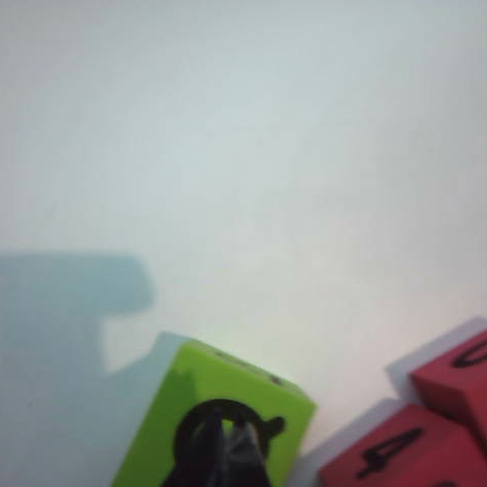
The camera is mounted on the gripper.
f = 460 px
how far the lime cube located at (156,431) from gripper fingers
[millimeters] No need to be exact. about 65 mm
